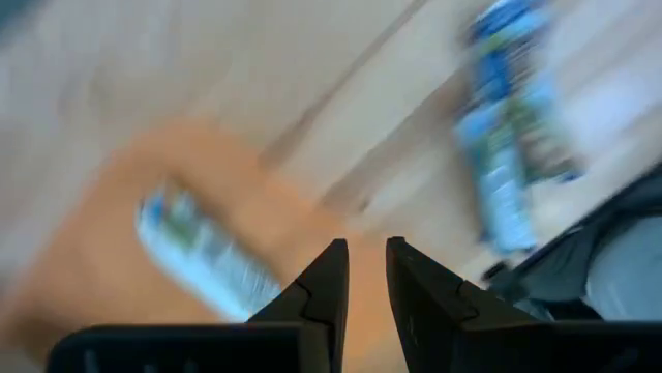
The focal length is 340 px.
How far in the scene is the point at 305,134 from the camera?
0.221 m

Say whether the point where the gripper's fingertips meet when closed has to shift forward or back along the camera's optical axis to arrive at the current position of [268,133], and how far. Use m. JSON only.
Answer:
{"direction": "forward", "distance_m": 0.107}

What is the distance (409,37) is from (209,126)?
133 millimetres

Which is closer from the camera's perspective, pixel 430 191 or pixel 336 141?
pixel 336 141

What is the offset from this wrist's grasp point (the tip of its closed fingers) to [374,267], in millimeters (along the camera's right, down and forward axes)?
(26, 50, 189)

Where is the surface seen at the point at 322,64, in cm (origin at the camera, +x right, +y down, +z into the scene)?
(-0.7, -7.5, 20.0)

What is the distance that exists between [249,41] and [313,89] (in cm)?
4.5

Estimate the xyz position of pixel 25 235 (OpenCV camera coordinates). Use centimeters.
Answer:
(-20.8, 3.1, 22.4)

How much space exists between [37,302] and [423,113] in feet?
1.046

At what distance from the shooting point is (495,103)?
20.7 cm

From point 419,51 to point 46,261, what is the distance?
0.960 ft

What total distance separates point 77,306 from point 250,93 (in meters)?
0.223

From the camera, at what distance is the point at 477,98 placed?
0.210 metres

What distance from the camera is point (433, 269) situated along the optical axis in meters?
0.080

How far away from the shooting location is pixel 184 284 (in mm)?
270

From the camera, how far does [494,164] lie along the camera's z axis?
229mm

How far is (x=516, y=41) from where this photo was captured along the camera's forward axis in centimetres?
19.7

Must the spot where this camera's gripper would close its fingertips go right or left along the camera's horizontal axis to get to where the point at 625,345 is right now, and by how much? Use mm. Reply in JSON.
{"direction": "right", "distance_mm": 21}

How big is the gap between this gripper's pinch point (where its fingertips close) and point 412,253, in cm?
2.1

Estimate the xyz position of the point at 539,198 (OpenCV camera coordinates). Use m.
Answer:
(0.179, 0.007, 0.290)

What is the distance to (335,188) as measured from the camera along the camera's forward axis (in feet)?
0.810

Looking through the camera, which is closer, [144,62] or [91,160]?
[144,62]

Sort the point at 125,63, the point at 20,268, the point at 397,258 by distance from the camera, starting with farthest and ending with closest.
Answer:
the point at 20,268
the point at 125,63
the point at 397,258

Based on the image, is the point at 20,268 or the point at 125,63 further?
the point at 20,268

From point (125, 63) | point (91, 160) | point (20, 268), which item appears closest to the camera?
point (125, 63)

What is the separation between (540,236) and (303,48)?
10.90 inches

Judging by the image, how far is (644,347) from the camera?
1.39 inches
